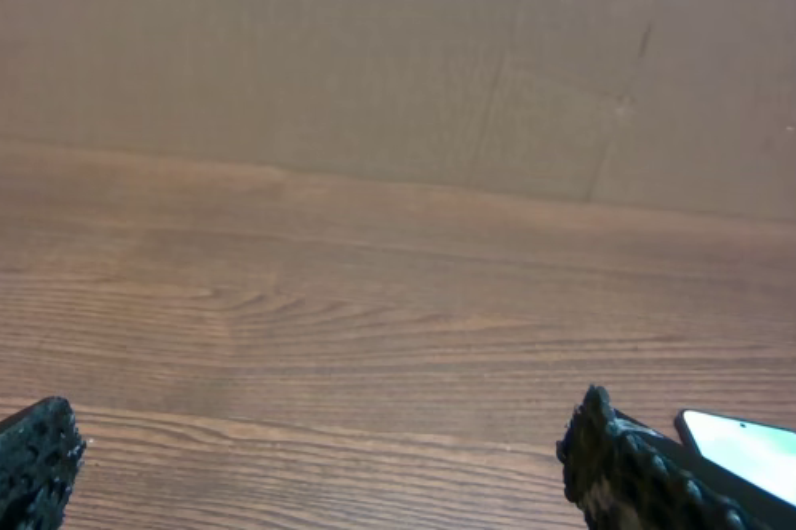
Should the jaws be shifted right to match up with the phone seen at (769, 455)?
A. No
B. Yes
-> B
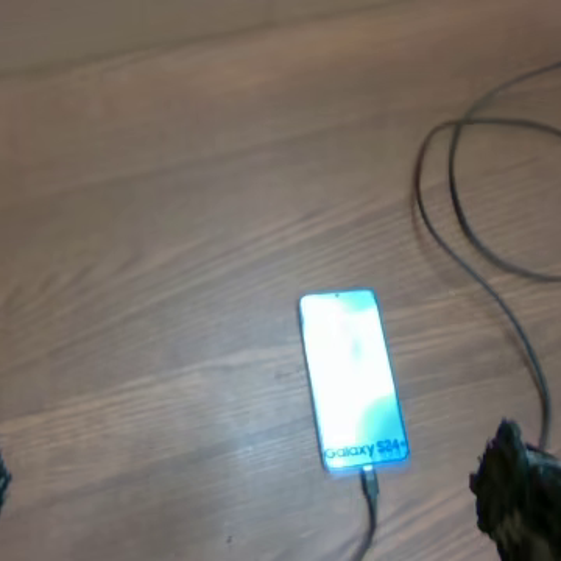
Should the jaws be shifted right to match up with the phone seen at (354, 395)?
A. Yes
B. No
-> A
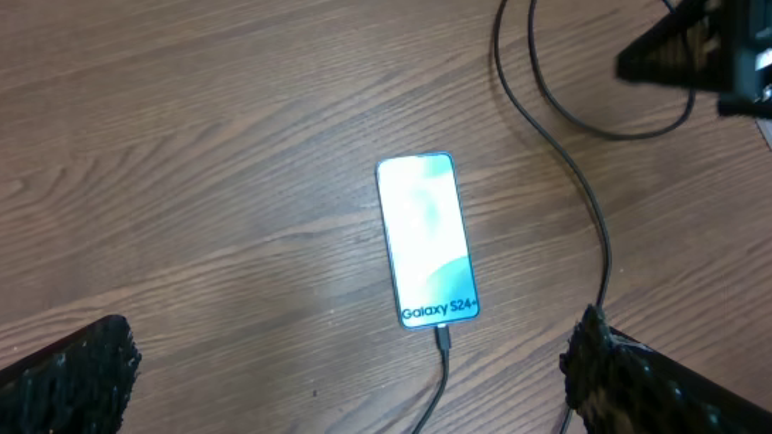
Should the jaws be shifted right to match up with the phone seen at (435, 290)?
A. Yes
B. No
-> A
